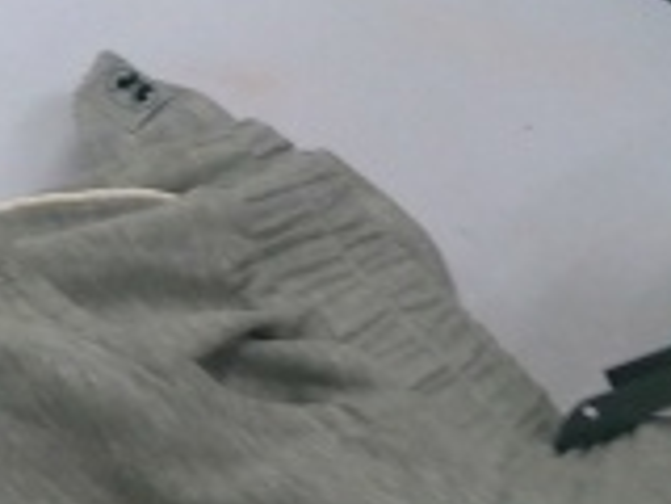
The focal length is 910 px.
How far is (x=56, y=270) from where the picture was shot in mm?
197

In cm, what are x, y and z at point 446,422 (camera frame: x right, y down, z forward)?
(2.4, 3.9, 21.2)

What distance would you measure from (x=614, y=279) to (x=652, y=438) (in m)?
0.10

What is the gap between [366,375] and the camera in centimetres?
21.1

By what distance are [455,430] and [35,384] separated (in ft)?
0.31

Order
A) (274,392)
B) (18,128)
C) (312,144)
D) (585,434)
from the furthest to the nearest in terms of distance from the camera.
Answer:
1. (312,144)
2. (18,128)
3. (585,434)
4. (274,392)

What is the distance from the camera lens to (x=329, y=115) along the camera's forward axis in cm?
33.6

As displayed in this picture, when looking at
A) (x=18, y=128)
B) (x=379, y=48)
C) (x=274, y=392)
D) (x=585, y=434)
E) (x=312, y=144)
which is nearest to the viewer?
(x=274, y=392)

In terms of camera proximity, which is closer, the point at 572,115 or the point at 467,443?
the point at 467,443

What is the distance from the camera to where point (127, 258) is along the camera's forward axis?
20.5 cm

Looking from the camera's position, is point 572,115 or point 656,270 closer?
point 656,270

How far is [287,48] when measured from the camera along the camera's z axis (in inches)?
14.06

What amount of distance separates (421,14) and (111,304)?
249 millimetres

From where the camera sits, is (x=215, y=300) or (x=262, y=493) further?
(x=215, y=300)

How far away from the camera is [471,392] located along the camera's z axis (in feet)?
0.74

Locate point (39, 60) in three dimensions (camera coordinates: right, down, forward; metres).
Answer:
(-0.103, -0.067, 0.308)

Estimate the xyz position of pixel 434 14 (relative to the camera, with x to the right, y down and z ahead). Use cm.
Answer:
(4.1, -10.3, 40.5)

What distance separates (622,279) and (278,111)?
0.13 metres

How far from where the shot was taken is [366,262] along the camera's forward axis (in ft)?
0.79

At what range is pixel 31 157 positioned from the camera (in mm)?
276

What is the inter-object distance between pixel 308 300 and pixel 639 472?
0.09 meters

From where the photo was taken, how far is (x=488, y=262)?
308mm

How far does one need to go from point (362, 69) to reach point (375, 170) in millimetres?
58
